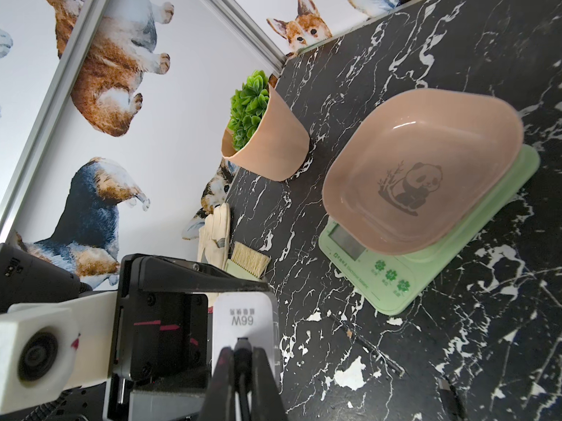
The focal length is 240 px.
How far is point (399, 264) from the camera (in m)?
0.249
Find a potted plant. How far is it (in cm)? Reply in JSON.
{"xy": [265, 135], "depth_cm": 38.0}
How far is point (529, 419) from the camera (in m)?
0.171
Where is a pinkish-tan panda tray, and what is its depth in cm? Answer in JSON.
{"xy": [433, 149], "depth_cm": 24.3}
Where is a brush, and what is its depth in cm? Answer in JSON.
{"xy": [246, 258], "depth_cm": 47.7}
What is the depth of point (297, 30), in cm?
58.0
